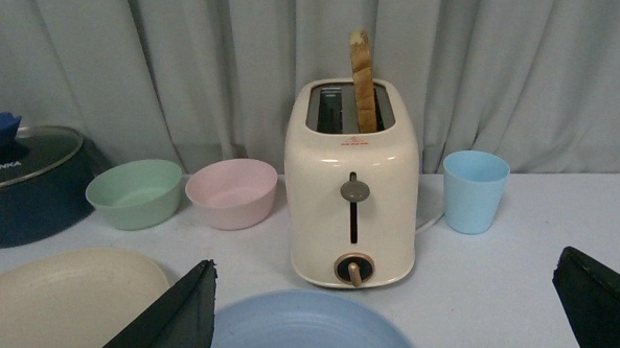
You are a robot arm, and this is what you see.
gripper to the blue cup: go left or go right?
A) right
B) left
A)
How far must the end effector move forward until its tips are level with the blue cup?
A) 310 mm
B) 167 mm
A)
